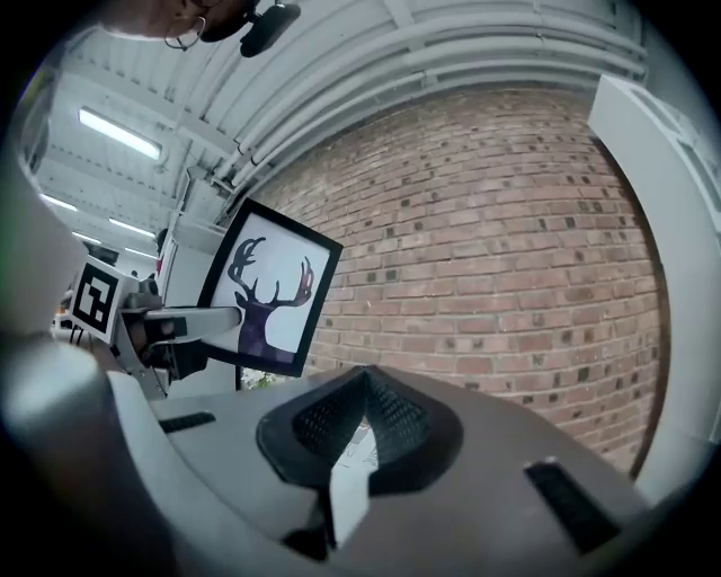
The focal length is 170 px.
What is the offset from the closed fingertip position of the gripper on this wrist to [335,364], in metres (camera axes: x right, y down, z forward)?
(-0.119, 0.277, 0.542)

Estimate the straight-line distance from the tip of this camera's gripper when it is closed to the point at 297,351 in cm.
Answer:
12.7

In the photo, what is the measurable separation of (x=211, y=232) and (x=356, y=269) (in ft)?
5.350

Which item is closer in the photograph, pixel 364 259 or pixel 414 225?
pixel 414 225

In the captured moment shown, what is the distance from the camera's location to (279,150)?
112.2 cm

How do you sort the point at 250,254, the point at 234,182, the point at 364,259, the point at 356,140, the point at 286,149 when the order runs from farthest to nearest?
the point at 234,182 → the point at 286,149 → the point at 356,140 → the point at 364,259 → the point at 250,254

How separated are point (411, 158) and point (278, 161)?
4.903 feet

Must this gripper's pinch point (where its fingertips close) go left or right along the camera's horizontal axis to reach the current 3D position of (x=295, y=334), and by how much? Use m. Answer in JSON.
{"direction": "left", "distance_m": 0.082}

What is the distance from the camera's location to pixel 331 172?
943 mm

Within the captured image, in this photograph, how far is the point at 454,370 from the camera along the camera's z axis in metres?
0.443

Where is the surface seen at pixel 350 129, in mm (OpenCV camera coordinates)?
(-111, -1146, 992)

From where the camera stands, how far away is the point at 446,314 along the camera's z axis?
0.491 metres

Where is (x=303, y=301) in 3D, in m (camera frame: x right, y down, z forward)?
(-0.079, 0.022, 0.207)

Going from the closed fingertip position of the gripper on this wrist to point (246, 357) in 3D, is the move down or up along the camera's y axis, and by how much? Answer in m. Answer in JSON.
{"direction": "down", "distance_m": 0.036}

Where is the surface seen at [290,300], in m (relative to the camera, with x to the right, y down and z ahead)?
(-0.094, 0.020, 0.200)

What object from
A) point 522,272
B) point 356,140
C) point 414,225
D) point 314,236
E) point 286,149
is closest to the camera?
point 314,236

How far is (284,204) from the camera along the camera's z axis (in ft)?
3.770

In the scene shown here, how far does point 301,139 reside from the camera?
1159 mm

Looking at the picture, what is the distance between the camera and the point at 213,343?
0.152 metres

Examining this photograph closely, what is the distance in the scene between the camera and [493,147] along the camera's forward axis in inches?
19.17

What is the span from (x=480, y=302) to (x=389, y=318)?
0.300 metres

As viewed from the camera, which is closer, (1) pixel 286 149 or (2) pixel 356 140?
(2) pixel 356 140

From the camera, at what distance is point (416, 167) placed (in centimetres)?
65.2

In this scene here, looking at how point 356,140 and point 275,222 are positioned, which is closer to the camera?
point 275,222

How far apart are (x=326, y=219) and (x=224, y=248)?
75.7 cm

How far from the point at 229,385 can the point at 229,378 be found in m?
0.057

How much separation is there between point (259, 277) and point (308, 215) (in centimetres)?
89.5
